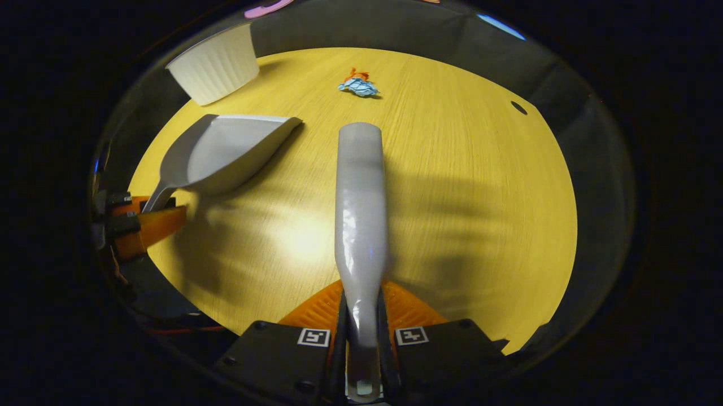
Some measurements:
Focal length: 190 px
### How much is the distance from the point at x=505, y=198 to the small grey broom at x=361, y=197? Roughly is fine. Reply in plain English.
The straight-line distance between the point at x=505, y=198 and the small grey broom at x=361, y=197 is 192 mm.

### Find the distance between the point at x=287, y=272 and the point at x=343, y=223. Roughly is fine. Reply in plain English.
The direct distance between the point at x=287, y=272 and the point at x=343, y=223 works out to 93 mm.

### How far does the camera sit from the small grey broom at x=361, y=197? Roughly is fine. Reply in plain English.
Seen from the camera, the small grey broom at x=361, y=197 lies at a depth of 119 mm.

